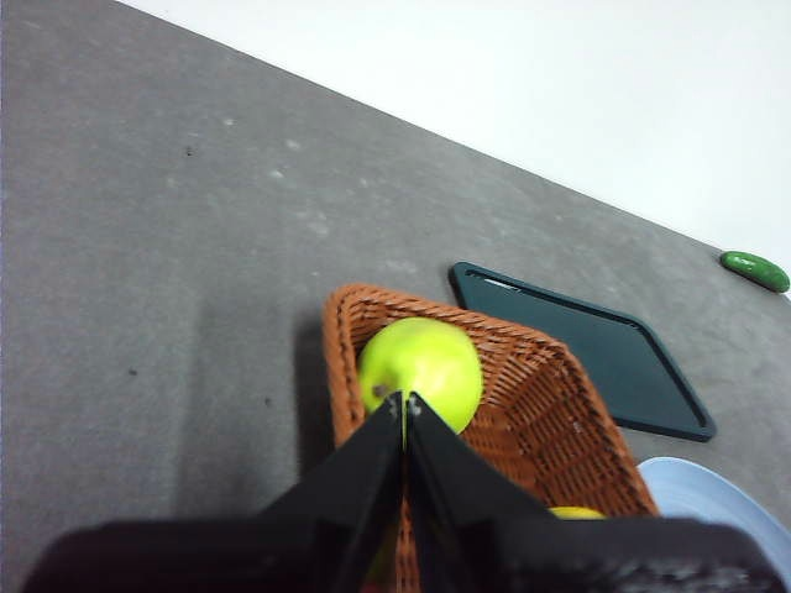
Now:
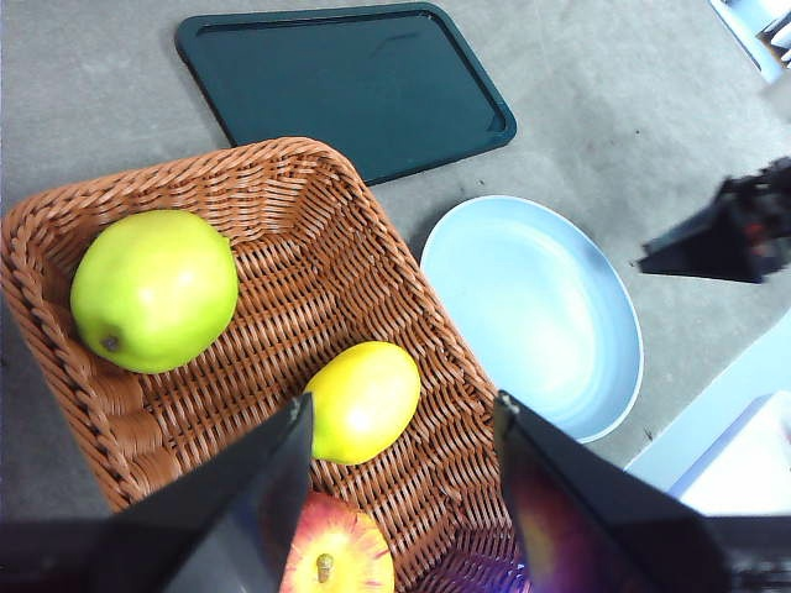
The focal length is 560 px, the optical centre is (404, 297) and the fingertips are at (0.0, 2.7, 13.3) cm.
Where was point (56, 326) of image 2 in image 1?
[352, 357]
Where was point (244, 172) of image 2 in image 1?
[495, 338]
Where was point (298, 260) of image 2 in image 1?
[508, 436]
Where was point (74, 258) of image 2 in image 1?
[363, 340]
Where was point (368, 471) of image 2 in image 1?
out of view
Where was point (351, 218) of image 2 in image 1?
[573, 408]
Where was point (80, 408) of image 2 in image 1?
[351, 415]
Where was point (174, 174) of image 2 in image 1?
[450, 314]
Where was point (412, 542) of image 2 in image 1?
out of view
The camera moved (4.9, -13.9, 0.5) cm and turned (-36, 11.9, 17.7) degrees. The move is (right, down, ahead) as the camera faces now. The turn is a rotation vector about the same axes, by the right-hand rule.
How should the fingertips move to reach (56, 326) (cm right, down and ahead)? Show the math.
Match in image 1: (352, 357)
Lens distortion: small
Corrected for the turn = (352, 357) rotated by (36, -11.9, -17.7) degrees = (175, 13)
Shift in y = 13 - 326 = -313 px
Pixels from centre = 13 - 297 = -284 px
Depth = (focal length * move down - pixels from centre * move ahead) / shift = (560 * (-13.9) - (-284) * 0.5) / (-313) = (-7784 - (-142)) / (-313) = -7642 / (-313) = 24.4 cm
Right of the camera = (x - centre x) * depth / focal length = (56 - 404) * 24.4 / 560 = -15.2 cm
Down from the camera = (y - centre y) * depth / focal length = (326 - 297) * 24.4 / 560 = 1.3 cm
From the fingertips = (right, down, depth) - fingertips = (-15.2, 1.3, 24.4) - (0.0, 2.7, 13.3) = (-15.2, -1.4, 11.1) cm
Between the fingers? no
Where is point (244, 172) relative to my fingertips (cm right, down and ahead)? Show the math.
Match in image 1: (495, 338)
Lens distortion: small
Corrected for the turn = (495, 338) rotated by (36, -11.9, -17.7) degrees = (328, -61)
Shift in y = -61 - 172 = -233 px
Pixels from centre = -61 - 297 = -358 px
Depth = (focal length * move down - pixels from centre * move ahead) / shift = (560 * (-13.9) - (-358) * 0.5) / (-233) = (-7784 - (-179)) / (-233) = -7605 / (-233) = 32.6 cm
Right of the camera = (x - centre x) * depth / focal length = (244 - 404) * 32.6 / 560 = -9.3 cm
Down from the camera = (y - centre y) * depth / focal length = (172 - 297) * 32.6 / 560 = -7.3 cm
From the fingertips = (right, down, depth) - fingertips = (-9.3, -7.3, 32.6) - (0.0, 2.7, 13.3) = (-9.3, -10.0, 19.3) cm
Between the fingers? no
